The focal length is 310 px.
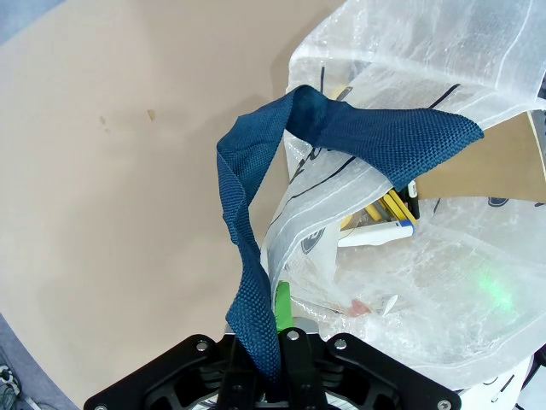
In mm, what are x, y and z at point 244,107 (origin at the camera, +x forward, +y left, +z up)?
(329, 39, 128)

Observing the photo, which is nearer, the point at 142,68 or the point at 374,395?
the point at 374,395

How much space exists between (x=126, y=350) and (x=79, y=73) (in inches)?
14.70

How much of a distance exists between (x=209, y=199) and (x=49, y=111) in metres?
0.23

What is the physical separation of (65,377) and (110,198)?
0.32 metres

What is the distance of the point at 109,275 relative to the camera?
349mm

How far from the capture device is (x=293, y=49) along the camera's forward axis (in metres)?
0.32

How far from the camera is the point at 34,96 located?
0.27 m

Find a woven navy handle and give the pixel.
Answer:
(254, 256)

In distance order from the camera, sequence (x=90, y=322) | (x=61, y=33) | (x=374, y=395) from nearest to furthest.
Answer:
(x=374, y=395)
(x=61, y=33)
(x=90, y=322)

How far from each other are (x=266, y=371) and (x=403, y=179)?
7.7cm

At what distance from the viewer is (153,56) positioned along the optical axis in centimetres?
29.5

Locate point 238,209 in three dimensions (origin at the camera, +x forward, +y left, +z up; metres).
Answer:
(0.119, 0.016, 0.004)

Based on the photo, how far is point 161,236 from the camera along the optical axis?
35.2cm

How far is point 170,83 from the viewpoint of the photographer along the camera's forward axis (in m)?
0.31

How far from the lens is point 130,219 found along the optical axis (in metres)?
0.34

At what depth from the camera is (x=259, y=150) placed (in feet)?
0.43

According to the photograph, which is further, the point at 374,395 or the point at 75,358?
the point at 75,358
